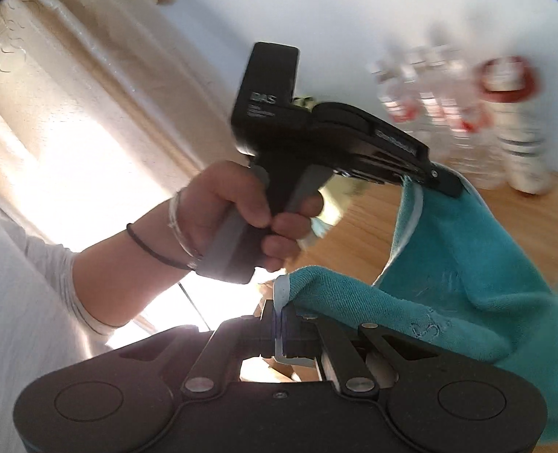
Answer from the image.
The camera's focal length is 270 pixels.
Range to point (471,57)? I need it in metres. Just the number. 0.230
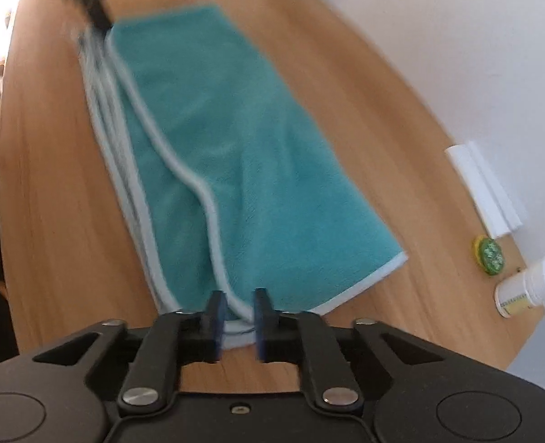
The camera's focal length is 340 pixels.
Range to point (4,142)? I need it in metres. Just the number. 0.207
